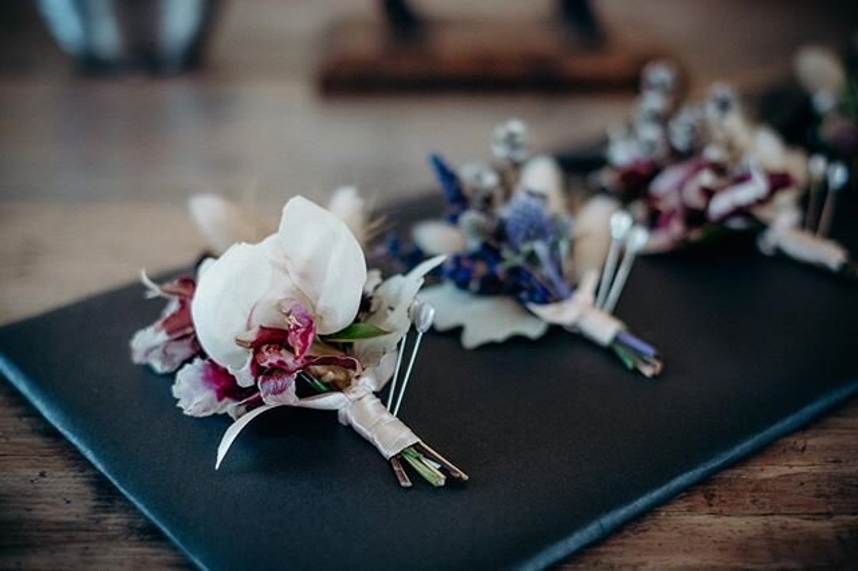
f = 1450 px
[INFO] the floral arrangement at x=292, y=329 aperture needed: 0.09 meters
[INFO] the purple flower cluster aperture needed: 0.04 meters
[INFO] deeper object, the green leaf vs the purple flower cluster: the purple flower cluster
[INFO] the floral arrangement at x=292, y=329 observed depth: 0.40 meters
